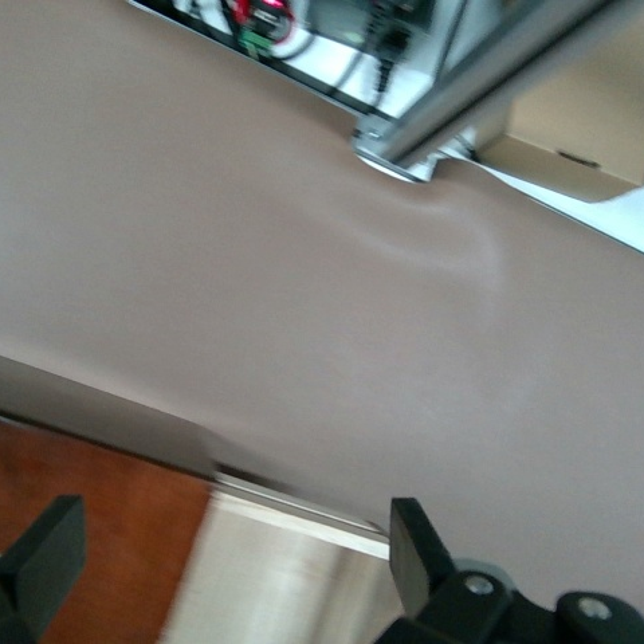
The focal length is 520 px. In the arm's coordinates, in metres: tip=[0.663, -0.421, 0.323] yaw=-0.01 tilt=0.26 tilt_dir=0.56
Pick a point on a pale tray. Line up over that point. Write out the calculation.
Pale tray: pixel (279, 584)
Spot straight below the gripper: (184, 413)
Offset right in the image: about 0.088 m
Offset up in the image: about -0.167 m
Image right, in the arm's axes = (cos(yaw), sin(yaw)) = (cos(-0.01), sin(-0.01)) = (1.000, -0.010)
Image up, in the arm's axes = (-sin(yaw), cos(yaw)) = (0.010, 1.000)
Move = offset right * image right + offset up * image up = 0.088 * (1.000, -0.010) + (-0.167) * (0.010, 1.000) = (0.086, -0.168) m
Target = tip + move = (0.663, -0.421) + (0.086, -0.168) = (0.749, -0.589) m
Distance to move = sqrt(0.086^2 + (-0.168)^2) = 0.189 m
Lined up before moving (within 0.02 m)? 0.189 >= 0.02, so no
